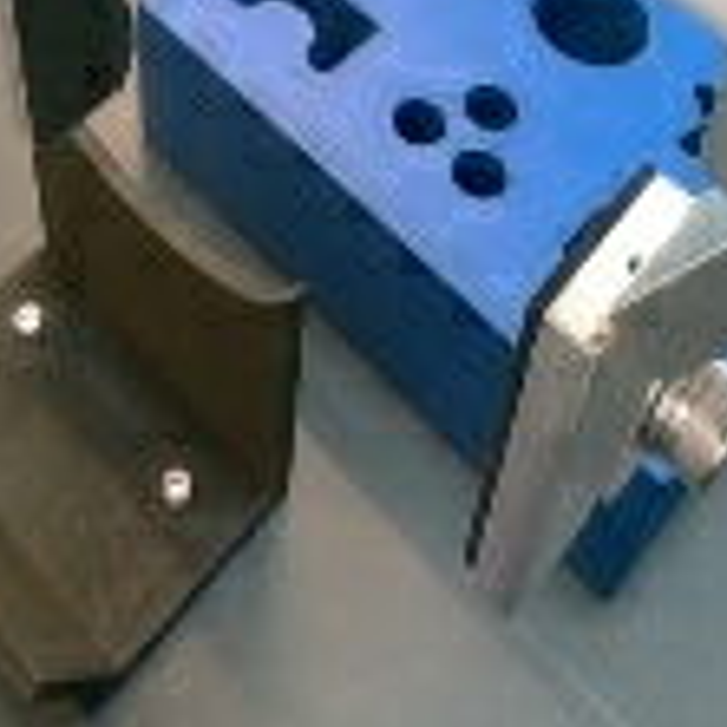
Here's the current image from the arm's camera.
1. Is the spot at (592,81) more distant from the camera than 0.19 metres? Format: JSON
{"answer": true}
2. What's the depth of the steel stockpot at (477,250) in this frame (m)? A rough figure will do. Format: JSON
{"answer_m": null}
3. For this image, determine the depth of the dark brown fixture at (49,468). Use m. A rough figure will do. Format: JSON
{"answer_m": 0.33}
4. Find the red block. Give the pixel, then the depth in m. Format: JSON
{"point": null, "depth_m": null}
